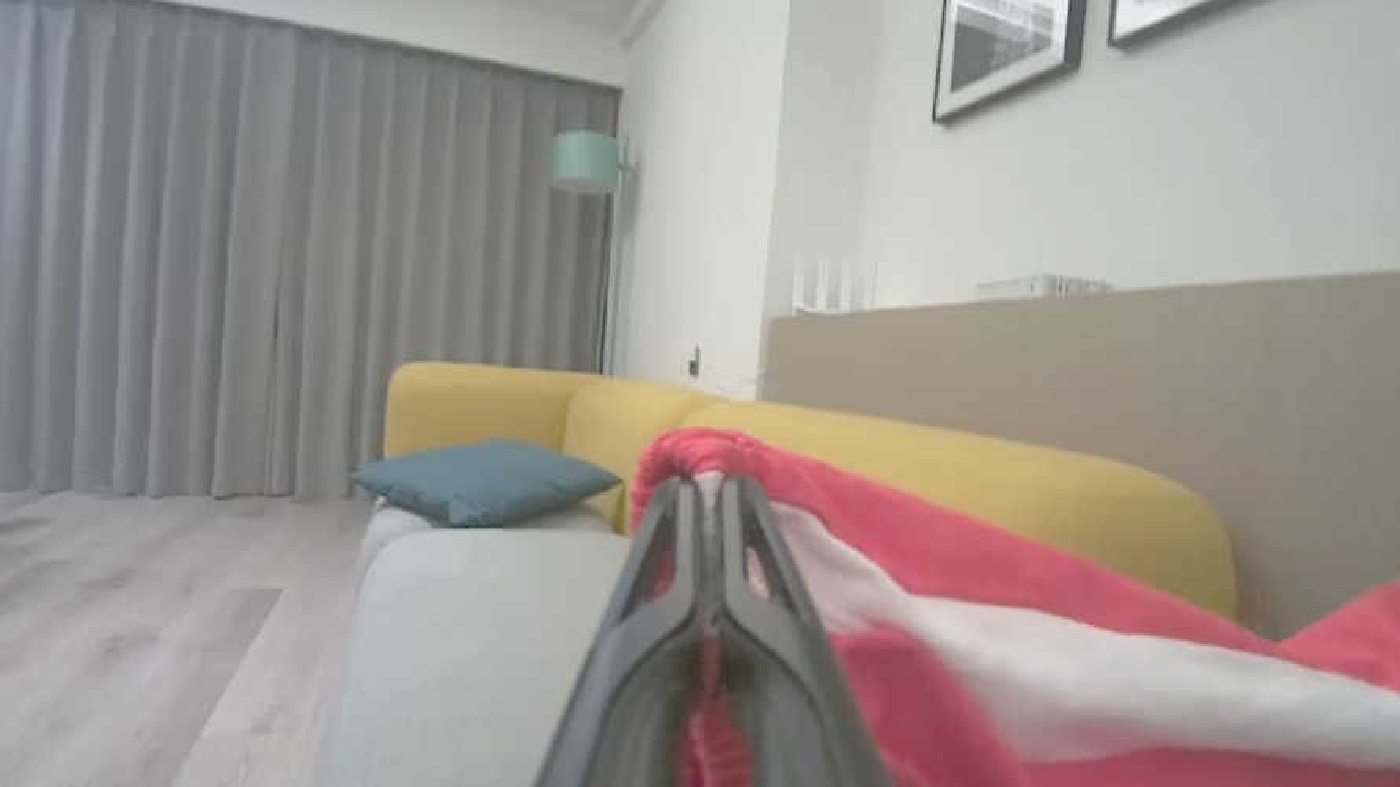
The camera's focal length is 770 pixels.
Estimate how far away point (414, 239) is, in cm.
355.3
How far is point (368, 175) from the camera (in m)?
3.455
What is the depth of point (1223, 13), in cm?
116.6
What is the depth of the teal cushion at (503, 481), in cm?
178.8
